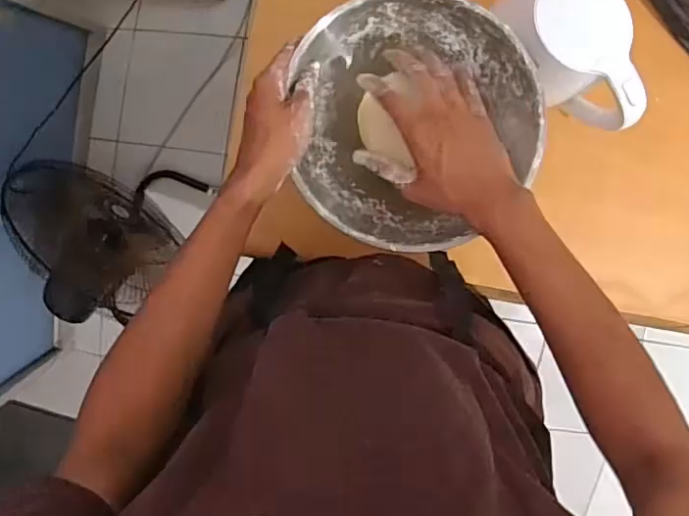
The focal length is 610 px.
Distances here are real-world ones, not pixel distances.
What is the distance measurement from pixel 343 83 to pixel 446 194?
174 mm

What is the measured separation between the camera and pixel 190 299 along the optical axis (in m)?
0.441

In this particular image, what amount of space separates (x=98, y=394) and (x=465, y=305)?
32.7cm

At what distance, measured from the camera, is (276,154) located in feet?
1.597

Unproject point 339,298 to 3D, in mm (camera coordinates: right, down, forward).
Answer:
(-4, 35, 516)

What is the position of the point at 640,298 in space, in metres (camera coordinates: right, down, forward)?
(0.417, 0.054, 0.779)

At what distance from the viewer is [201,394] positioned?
448 millimetres

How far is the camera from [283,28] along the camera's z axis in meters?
0.741

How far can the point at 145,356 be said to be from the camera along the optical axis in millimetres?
415

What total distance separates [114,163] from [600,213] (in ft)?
3.903

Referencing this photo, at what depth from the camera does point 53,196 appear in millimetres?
1250

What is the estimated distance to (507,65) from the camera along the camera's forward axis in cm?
53.7

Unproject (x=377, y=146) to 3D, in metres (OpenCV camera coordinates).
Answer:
(0.031, -0.108, 0.579)

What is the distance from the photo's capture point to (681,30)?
690 millimetres

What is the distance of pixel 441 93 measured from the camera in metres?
0.511
